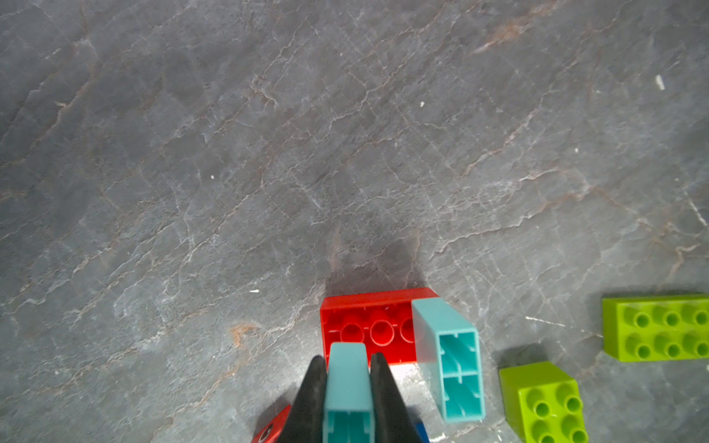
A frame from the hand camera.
Which is the more faraway one, the spot at 456,224 or the teal brick at 348,387? Reply in plain English.
The spot at 456,224 is further.
How much farther from the viewer is the spot at 143,96 than the small lime brick at 545,402? Reply in plain English.
It's 27 mm farther away.
What distance is the long red brick at 368,325 from the camera at? Reply in plain English.
Its depth is about 132 mm.
distance from the long red brick at 368,325 to the spot at 148,300? Reply in plain English.
Roughly 139 mm.
distance from the spot at 634,219 to the small lime brick at 545,402? Reply in plain English.
It comes to 116 mm.
Give the depth of the spot at 617,210 relative to the camera. Reply in plain English.
The camera is 150 mm from the spot at 617,210.
Tell me the distance between the camera and the spot at 184,175. Reply in plain English.
156 mm or so.
Guess how far the spot at 148,300 is from the lens. Reply in plain English.
156 mm.
